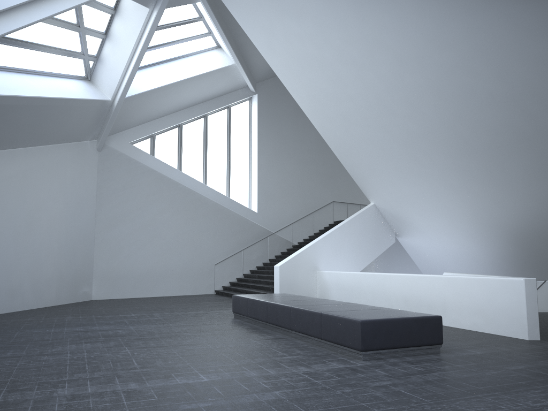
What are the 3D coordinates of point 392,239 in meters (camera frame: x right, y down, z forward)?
(4.96, 1.42, 19.87)

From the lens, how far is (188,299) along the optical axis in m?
17.4

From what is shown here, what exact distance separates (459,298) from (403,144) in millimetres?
4866

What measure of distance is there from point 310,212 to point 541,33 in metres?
18.0

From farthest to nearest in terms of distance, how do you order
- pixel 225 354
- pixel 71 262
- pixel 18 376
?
1. pixel 71 262
2. pixel 225 354
3. pixel 18 376

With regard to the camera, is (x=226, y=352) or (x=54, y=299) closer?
(x=226, y=352)

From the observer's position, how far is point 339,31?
1100 centimetres

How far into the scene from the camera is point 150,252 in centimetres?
1903

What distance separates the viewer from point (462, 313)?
992 cm

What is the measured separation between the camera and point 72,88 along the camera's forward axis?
14.9 m

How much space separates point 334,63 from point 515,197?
5.55 meters

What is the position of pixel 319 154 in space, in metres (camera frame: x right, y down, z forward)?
(2.44, -2.76, 25.61)

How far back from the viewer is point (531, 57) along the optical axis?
7687 millimetres

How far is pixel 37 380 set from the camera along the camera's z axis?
564cm

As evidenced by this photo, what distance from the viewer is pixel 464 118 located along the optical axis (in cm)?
1026

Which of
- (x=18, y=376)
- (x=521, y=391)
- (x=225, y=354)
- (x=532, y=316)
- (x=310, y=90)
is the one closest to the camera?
(x=521, y=391)

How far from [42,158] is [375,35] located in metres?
10.7

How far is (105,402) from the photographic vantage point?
474 centimetres

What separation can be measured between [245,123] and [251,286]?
8.67 m

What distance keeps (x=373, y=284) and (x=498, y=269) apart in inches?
210

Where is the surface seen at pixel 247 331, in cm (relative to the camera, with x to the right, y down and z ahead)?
(-53, 253, 955)

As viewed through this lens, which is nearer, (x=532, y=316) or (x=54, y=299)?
(x=532, y=316)

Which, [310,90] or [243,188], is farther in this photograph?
[243,188]
